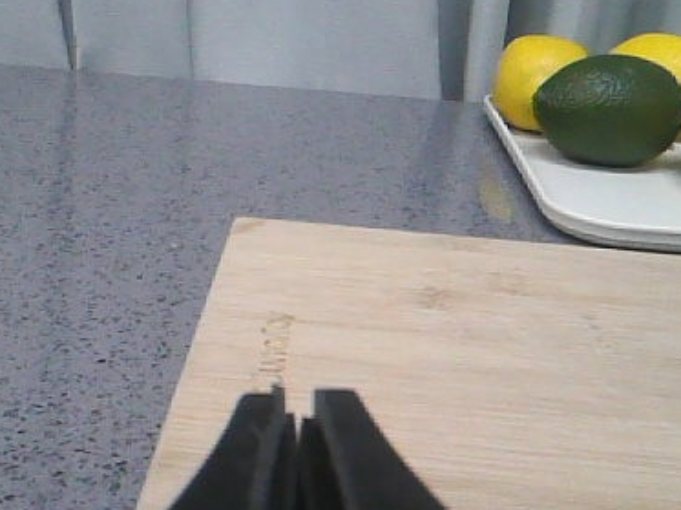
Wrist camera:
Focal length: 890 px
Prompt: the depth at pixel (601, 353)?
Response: About 0.301 meters from the camera.

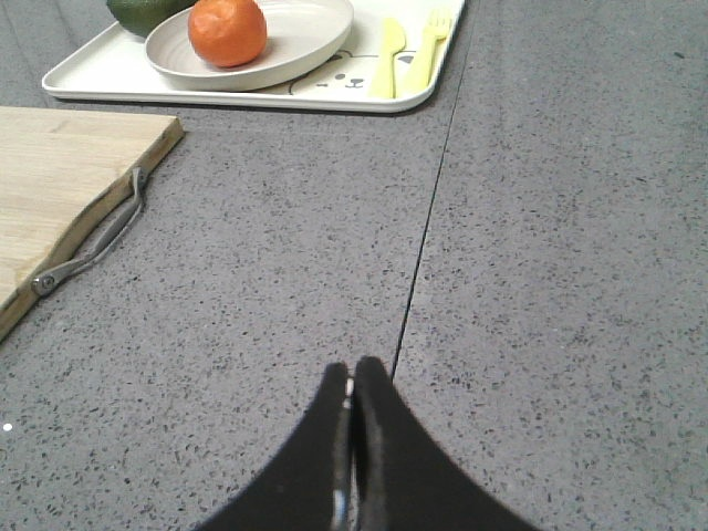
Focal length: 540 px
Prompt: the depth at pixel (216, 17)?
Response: About 0.470 meters from the camera.

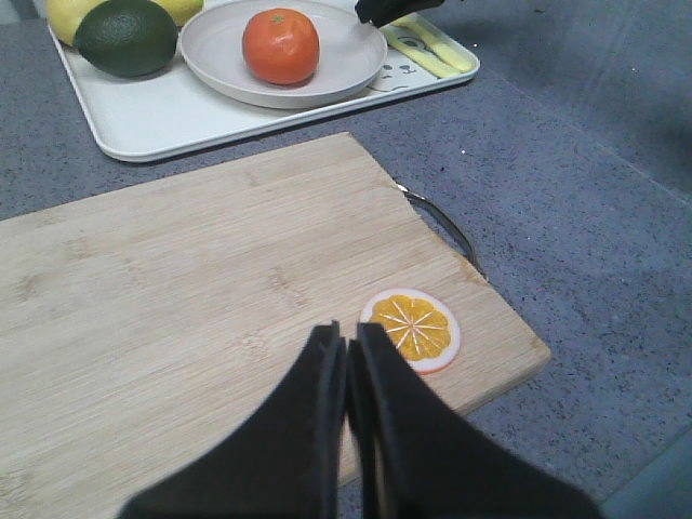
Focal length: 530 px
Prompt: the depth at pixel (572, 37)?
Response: About 0.639 meters from the camera.

